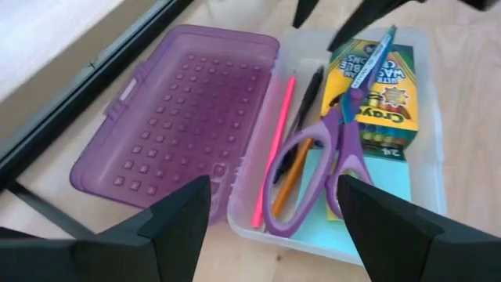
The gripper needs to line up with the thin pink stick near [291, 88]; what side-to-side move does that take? Right by 2.9 cm
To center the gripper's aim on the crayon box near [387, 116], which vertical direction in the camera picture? Up
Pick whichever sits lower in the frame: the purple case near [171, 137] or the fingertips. The fingertips
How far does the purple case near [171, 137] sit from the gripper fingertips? 17.5 cm
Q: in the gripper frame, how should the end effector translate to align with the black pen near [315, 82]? Right by 5.2 cm; up by 2.6 cm
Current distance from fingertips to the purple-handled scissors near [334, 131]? 8.8 cm
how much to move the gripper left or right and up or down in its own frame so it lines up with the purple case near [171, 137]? Left by 9.3 cm; down by 2.6 cm
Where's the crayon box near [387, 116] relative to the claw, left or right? Right
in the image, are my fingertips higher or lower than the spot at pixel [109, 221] Higher
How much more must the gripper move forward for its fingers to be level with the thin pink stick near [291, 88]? 16.7 cm
